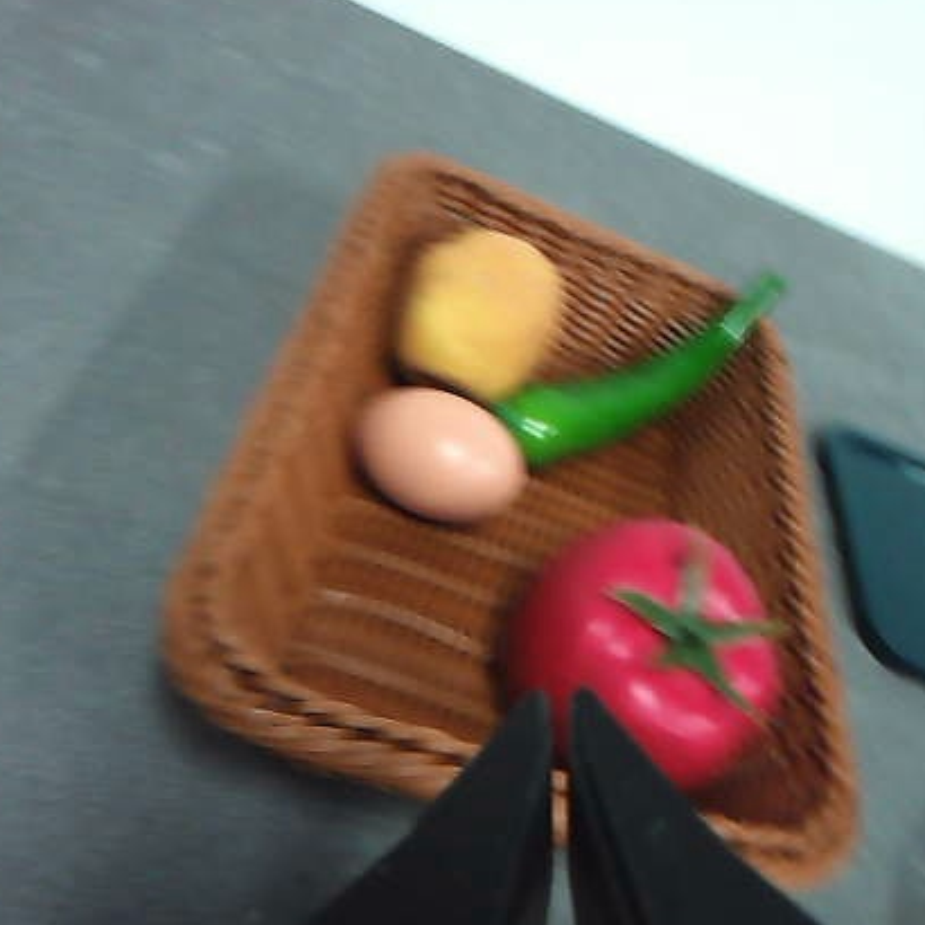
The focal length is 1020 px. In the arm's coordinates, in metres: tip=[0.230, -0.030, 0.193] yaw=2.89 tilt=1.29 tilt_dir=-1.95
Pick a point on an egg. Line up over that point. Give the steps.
Egg: pixel (438, 450)
Spot straight below the gripper: below the picture
Offset right in the picture ≈ 0.004 m
Offset up in the picture ≈ 0.196 m
Picture right, in the arm's axes = (cos(yaw), sin(yaw)) = (cos(2.89), sin(2.89)) = (-0.969, 0.249)
Picture up, in the arm's axes = (-sin(yaw), cos(yaw)) = (-0.249, -0.969)
Move = offset right * picture right + offset up * picture up = 0.004 * (-0.969, 0.249) + 0.196 * (-0.249, -0.969) = (-0.053, -0.189) m
New position = tip + move = (0.230, -0.030) + (-0.053, -0.189) = (0.177, -0.219) m
Distance to move = sqrt((-0.053)^2 + (-0.189)^2) = 0.196 m
Lined up already (within 0.02 m)? 0.196 >= 0.02, so no
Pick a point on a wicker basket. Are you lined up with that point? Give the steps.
Wicker basket: pixel (274, 589)
Spot straight below the gripper: below the picture
Offset right in the picture ≈ -0.033 m
Offset up in the picture ≈ 0.135 m
Picture right, in the arm's axes = (cos(yaw), sin(yaw)) = (cos(2.89), sin(2.89)) = (-0.969, 0.249)
Picture up, in the arm's axes = (-sin(yaw), cos(yaw)) = (-0.249, -0.969)
Move = offset right * picture right + offset up * picture up = -0.033 * (-0.969, 0.249) + 0.135 * (-0.249, -0.969) = (-0.002, -0.139) m
New position = tip + move = (0.230, -0.030) + (-0.002, -0.139) = (0.228, -0.169) m
Distance to move = sqrt((-0.002)^2 + (-0.139)^2) = 0.139 m
Lined up (within 0.02 m)? 0.139 >= 0.02, so no
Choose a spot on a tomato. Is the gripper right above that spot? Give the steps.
Tomato: pixel (648, 650)
Spot straight below the gripper: below the picture
Offset right in the picture ≈ 0.068 m
Offset up in the picture ≈ 0.113 m
Picture right, in the arm's axes = (cos(yaw), sin(yaw)) = (cos(2.89), sin(2.89)) = (-0.969, 0.249)
Picture up, in the arm's axes = (-sin(yaw), cos(yaw)) = (-0.249, -0.969)
Move = offset right * picture right + offset up * picture up = 0.068 * (-0.969, 0.249) + 0.113 * (-0.249, -0.969) = (-0.094, -0.093) m
New position = tip + move = (0.230, -0.030) + (-0.094, -0.093) = (0.136, -0.123) m
Distance to move = sqrt((-0.094)^2 + (-0.093)^2) = 0.132 m
Lined up (within 0.02 m)? 0.132 >= 0.02, so no
